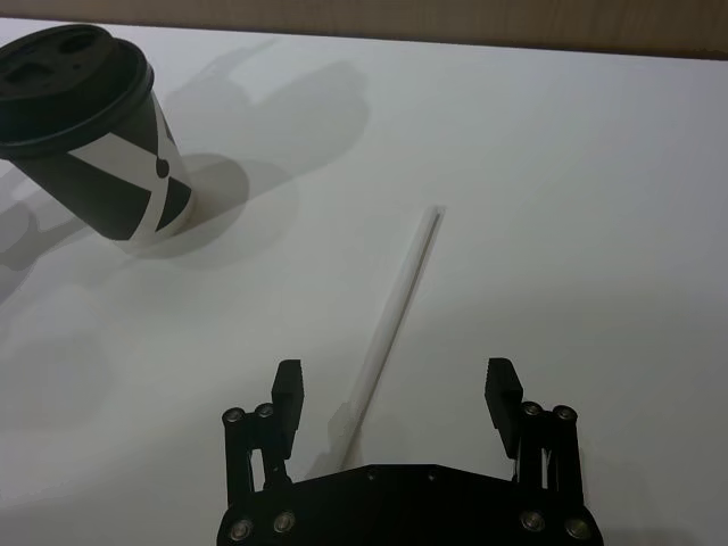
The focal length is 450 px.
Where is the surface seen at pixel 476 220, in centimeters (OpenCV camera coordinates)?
(6.5, -3.1, 26.4)

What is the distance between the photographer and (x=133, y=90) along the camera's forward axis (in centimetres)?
21.1

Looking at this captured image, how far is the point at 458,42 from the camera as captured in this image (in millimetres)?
375

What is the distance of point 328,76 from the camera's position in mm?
366

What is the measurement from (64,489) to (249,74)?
0.327 metres

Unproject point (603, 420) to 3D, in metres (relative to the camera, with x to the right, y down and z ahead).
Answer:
(0.103, 0.064, 0.192)

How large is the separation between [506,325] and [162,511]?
7.02 inches

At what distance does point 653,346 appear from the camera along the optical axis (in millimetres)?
211

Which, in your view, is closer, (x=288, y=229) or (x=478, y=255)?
(x=478, y=255)

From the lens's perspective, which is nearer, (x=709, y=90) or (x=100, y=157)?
(x=100, y=157)

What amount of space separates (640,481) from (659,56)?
1.039 ft

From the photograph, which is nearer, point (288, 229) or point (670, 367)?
point (670, 367)

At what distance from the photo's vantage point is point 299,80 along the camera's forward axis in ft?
1.209

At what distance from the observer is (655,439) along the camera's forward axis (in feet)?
0.617

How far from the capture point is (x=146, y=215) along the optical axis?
0.842ft

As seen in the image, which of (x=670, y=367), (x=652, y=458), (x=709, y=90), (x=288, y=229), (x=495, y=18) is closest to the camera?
(x=652, y=458)

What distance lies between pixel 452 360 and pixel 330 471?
75mm

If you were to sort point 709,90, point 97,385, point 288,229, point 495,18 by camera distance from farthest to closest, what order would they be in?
point 495,18 > point 709,90 > point 288,229 > point 97,385

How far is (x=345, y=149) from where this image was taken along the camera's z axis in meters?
0.312

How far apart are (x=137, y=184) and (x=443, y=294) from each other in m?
0.174

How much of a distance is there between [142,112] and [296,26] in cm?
24.0

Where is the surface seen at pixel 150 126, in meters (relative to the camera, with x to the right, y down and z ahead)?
(-0.113, -0.077, 0.232)

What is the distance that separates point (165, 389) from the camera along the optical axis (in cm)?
22.3
